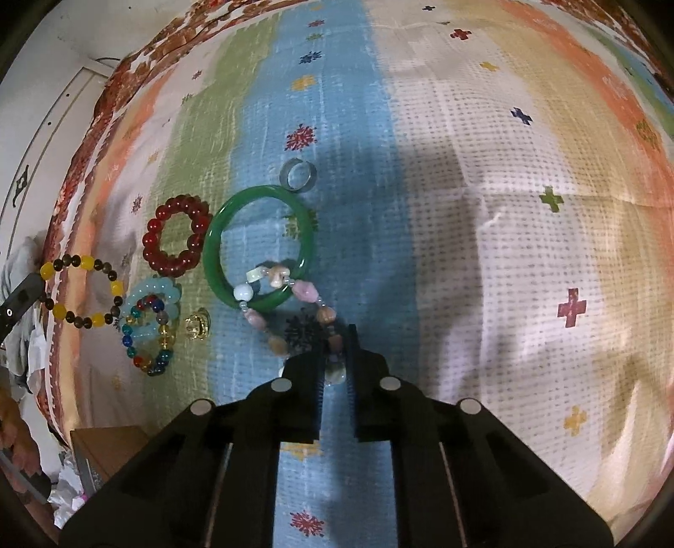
Depth difference? pixel (141, 418) vs. pixel (534, 196).

43 millimeters

Distance between pixel (260, 407) and pixel (329, 110) please

172 millimeters

Which has more distance from the camera: pixel (201, 370) or pixel (258, 415)?

Pixel (201, 370)

Estimate depth: pixel (206, 250).

153 millimeters

Tell me how far into the scene pixel (329, 110) sits, measured from the camera.

150 millimeters

How much distance separates the camera from pixel (260, 407)?

66 millimeters

Pixel (141, 418) to pixel (258, 415), how far?

185 millimeters

